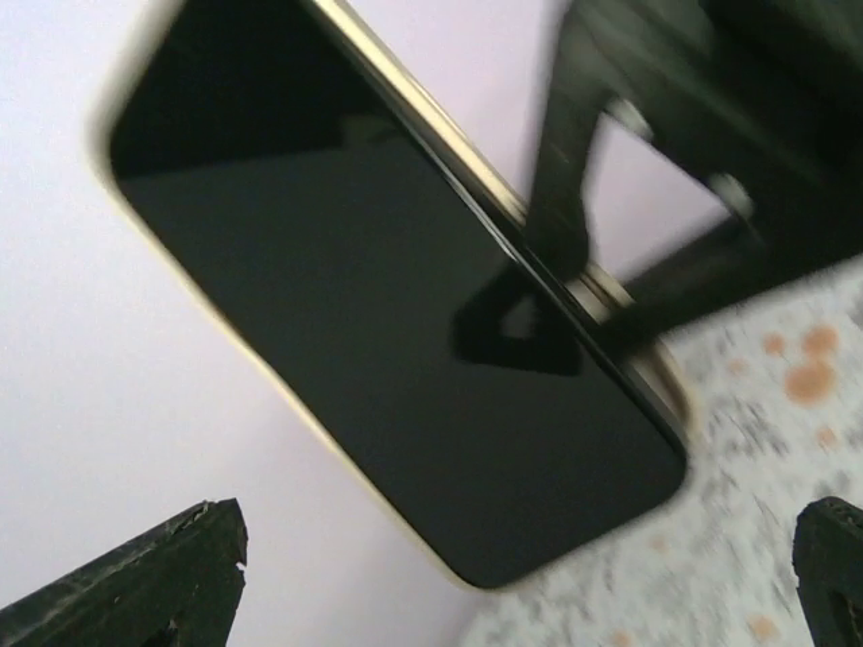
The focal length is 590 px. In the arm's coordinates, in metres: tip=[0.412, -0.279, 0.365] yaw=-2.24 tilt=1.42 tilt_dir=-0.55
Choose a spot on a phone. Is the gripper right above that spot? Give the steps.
Phone: at (316, 205)
Going straight down, the gripper lands: below the picture
Gap right in the picture ~ -0.015 m
Gap up in the picture ~ 0.061 m
Picture right, in the arm's axes = (cos(yaw), sin(yaw)) = (cos(-2.24), sin(-2.24)) = (-0.620, -0.784)
Picture up, in the arm's axes = (-sin(yaw), cos(yaw)) = (0.784, -0.620)
Move = gap right * picture right + gap up * picture up = -0.015 * (-0.620, -0.784) + 0.061 * (0.784, -0.620) = (0.057, -0.026) m
New position = tip + move = (0.412, -0.279) + (0.057, -0.026) = (0.469, -0.305) m
Length of the move = sqrt(0.057**2 + (-0.026)**2) = 0.063 m
Lined up (within 0.02 m)? 0.063 >= 0.02, so no
